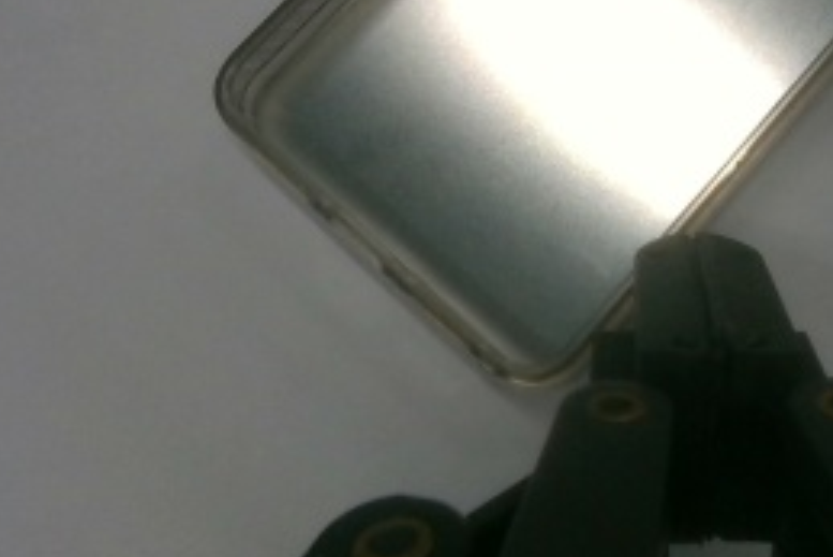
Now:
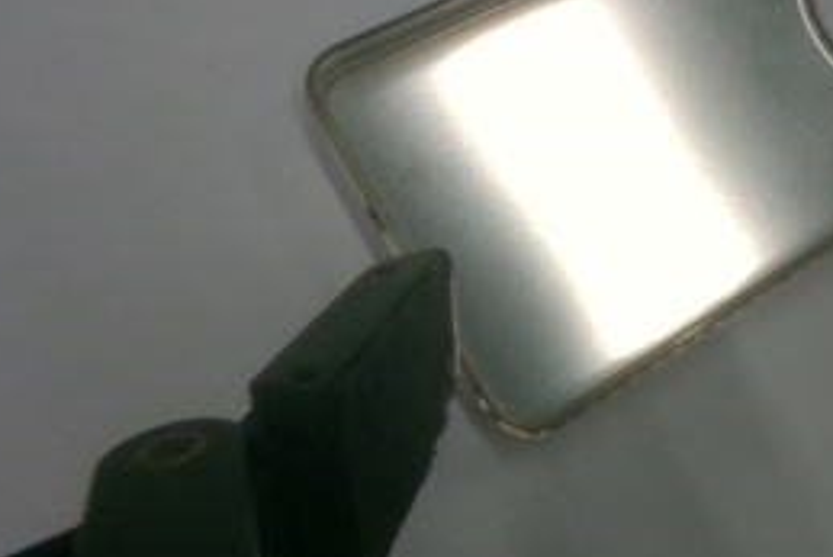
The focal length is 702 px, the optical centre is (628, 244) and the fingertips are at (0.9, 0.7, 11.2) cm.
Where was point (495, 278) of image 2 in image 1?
[478, 220]
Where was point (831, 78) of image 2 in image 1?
out of view
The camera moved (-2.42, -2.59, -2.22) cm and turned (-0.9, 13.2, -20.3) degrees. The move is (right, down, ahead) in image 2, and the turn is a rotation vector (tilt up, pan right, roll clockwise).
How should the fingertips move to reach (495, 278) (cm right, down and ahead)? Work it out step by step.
Match in image 1: (478, 220)
Lens distortion: small
Corrected for the turn = (478, 220) rotated by (0.9, -13.2, 20.3) degrees = (322, 122)
Shift in x = 322 - 495 = -173 px
Pixels from centre = 322 - 628 = -306 px
Depth = (focal length × move right - pixels from centre × move ahead) / shift = (702 × (-2.42) - (-306) × (-2.22)) / (-173) = (-1698.84 - 679.32) / (-173) = -2378.16 / (-173) = 13.7 cm
Right of the camera = (x - centre x) × depth / focal length = (495 - 628) × 13.7 / 702 = -2.6 cm
Down from the camera = (y - centre y) × depth / focal length = (278 - 244) × 13.7 / 702 = 0.7 cm
Offset = (right, down, depth) - fingertips = (-2.6, 0.7, 13.7) - (0.9, 0.7, 11.2) = (-3.5, 0.0, 2.5) cm
Would the fingertips close on that exact spot? no
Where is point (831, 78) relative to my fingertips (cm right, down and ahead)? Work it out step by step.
Match in image 1: out of view, so can't triangulate
Depth ≈ 16.0 cm
Right of the camera = (x - centre x) × depth / focal length = (831 - 628) × 16.0 / 702 = 4.6 cm
Down from the camera = (y - centre y) × depth / focal length = (78 - 244) × 16.0 / 702 = -3.8 cm
Offset = (right, down, depth) - fingertips = (4.6, -3.8, 16.0) - (0.9, 0.7, 11.2) = (3.7, -4.5, 4.8) cm
Would the fingertips close on that exact spot? no
